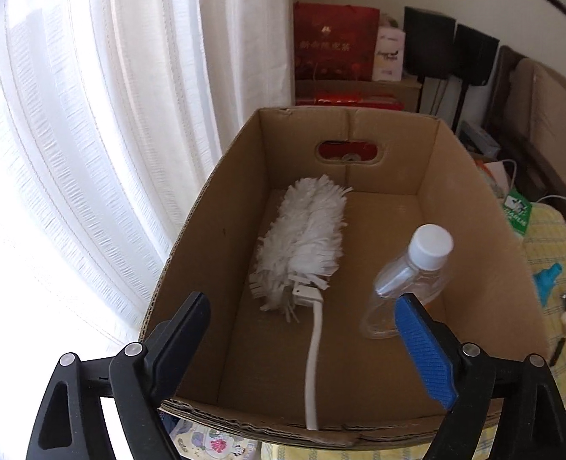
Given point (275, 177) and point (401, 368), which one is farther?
point (275, 177)

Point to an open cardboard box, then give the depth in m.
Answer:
(503,258), 0.156 m

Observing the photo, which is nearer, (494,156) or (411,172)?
(411,172)

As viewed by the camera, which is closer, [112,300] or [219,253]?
[219,253]

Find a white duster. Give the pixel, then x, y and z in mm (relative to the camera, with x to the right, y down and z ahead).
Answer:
(304, 241), at (21, 11, 257)

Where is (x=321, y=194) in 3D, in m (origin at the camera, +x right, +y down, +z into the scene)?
(0.048, -0.046, 0.327)

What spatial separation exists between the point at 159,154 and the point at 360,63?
0.523m

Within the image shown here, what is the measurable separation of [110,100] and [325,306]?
0.350 meters

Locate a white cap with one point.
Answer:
(431, 247)

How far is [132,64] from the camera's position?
0.744 feet

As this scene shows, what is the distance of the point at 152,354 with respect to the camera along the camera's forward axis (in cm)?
6.6

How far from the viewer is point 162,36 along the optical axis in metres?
0.213

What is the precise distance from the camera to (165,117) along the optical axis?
0.275 meters

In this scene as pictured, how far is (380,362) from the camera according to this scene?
22.3cm

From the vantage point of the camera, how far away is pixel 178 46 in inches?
8.99

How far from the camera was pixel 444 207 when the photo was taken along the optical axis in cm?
27.9

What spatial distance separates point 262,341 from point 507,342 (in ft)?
0.753

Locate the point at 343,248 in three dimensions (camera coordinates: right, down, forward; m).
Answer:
(0.076, 0.024, 0.322)

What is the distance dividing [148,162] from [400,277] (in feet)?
1.015

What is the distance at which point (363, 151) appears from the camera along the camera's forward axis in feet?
1.243
